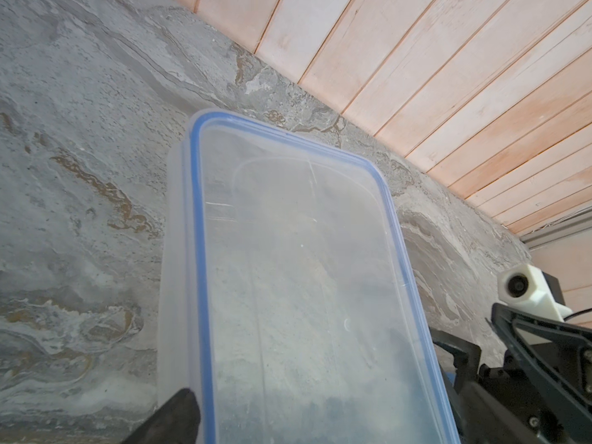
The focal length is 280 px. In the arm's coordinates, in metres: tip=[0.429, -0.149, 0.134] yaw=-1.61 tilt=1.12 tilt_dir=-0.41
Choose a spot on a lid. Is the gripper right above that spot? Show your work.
Lid: at (325, 401)
Going straight down, the gripper lands at: (218, 406)
Gap right in the image ≈ 0.083 m
Gap up in the image ≈ 0.004 m
Image right, in the arm's axes = (cos(yaw), sin(yaw)) = (cos(-1.61), sin(-1.61)) = (-0.039, -0.999)
Image up, in the arm's axes = (-sin(yaw), cos(yaw)) = (0.999, -0.039)
Move = gap right · image right + gap up · image up = 0.083 · (-0.039, -0.999) + 0.004 · (0.999, -0.039) = (0.001, -0.083) m
New position = tip + move = (0.429, -0.149) + (0.001, -0.083) = (0.430, -0.232) m
Distance to move = √(0.001² + (-0.083)²) = 0.083 m
Lined up (within 0.02 m)? 0.083 ≥ 0.02, so no
